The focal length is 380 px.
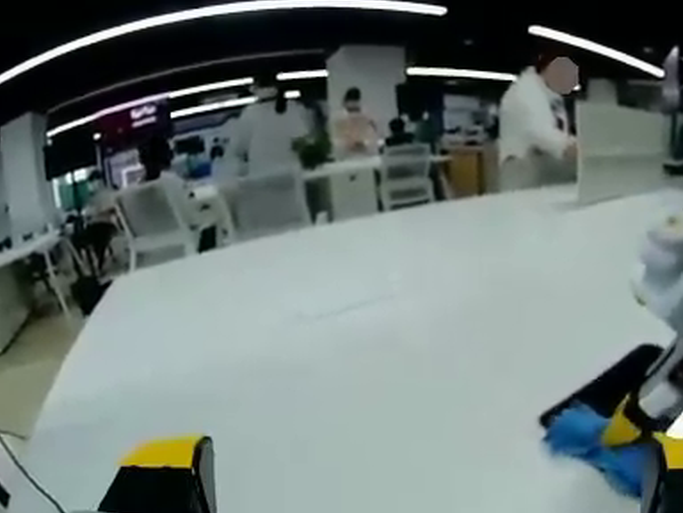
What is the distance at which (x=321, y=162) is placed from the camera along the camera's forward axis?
3.546 meters

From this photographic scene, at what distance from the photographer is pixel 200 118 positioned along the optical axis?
541.5 centimetres

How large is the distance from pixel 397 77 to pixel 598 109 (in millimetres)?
5014

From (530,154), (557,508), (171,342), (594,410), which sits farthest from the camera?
(530,154)

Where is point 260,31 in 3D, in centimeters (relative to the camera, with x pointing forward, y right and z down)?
(488.6, -138.2, -335.0)

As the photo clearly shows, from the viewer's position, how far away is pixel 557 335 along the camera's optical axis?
0.448 metres

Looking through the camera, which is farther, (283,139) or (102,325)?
(283,139)

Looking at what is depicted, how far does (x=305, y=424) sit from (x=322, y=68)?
5.975m

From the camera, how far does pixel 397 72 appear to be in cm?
543.6

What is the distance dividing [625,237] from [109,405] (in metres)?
1.153

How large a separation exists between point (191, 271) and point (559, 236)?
0.990 meters

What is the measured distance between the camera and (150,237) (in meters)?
2.006

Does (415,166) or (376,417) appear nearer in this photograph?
(376,417)

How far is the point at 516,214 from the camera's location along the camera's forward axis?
110.4 centimetres

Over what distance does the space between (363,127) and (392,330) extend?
13.328ft

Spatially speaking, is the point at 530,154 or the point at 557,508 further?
the point at 530,154

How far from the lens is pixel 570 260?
26.94 inches

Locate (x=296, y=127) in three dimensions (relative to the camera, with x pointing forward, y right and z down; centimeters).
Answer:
(248.9, -33.7, -88.1)

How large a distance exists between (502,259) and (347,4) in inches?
149.16

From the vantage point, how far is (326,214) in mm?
3162

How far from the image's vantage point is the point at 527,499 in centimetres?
23.4

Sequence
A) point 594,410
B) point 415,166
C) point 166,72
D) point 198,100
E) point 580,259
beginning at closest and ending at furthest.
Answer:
1. point 594,410
2. point 580,259
3. point 415,166
4. point 166,72
5. point 198,100

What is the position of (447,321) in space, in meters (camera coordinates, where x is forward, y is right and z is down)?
(0.545, 0.158, 0.098)
